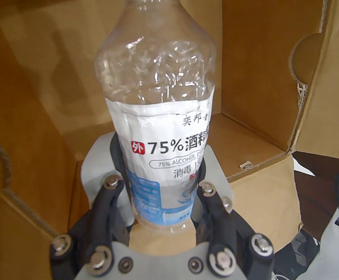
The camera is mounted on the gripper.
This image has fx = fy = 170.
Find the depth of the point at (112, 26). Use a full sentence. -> The depth at the point at (112, 26) is 21.1 centimeters.
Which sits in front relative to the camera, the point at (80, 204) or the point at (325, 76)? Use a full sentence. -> In this photo, of the point at (80, 204) and the point at (325, 76), the one closer to the camera is the point at (325, 76).
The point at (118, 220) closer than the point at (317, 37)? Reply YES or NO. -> YES
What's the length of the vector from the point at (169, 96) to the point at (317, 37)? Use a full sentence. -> The distance from the point at (169, 96) to the point at (317, 37) is 18.0 centimeters.
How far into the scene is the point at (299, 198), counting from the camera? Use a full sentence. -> From where the picture was taken, the point at (299, 198) is about 61.7 centimeters away.
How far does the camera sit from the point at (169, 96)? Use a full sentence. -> From where the picture was taken, the point at (169, 96) is about 7.2 centimeters away.
